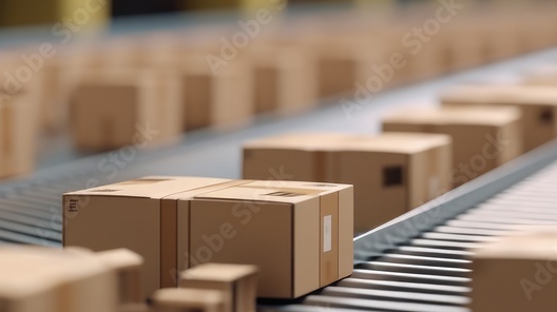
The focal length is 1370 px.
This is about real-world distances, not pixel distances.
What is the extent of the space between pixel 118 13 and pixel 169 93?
11.7m

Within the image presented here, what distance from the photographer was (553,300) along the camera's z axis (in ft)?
11.9

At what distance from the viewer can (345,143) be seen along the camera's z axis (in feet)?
20.5

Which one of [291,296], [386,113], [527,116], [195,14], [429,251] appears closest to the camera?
[291,296]

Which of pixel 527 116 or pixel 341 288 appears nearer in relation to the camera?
pixel 341 288

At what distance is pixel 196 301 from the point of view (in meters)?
3.90

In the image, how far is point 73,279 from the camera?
11.1 ft

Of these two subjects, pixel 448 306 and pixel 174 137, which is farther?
pixel 174 137

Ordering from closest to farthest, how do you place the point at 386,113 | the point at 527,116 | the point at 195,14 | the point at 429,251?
the point at 429,251
the point at 527,116
the point at 386,113
the point at 195,14

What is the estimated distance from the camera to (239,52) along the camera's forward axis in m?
12.7

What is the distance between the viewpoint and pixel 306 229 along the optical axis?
14.9 ft

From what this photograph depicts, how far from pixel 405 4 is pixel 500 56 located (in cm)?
1119

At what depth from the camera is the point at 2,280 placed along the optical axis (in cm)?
329

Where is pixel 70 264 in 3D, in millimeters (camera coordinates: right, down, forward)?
(-535, 278, 3535)

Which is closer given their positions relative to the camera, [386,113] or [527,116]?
[527,116]

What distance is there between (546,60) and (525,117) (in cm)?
682

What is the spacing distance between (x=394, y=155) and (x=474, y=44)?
971cm

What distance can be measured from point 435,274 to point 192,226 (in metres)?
1.04

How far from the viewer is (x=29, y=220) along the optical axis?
21.1ft

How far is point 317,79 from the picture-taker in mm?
12393

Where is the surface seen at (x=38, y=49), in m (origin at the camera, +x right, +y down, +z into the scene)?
(-2.28, -1.02, 13.15)

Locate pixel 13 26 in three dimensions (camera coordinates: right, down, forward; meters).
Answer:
(-3.37, -1.64, 17.54)

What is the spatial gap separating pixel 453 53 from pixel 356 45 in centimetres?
182
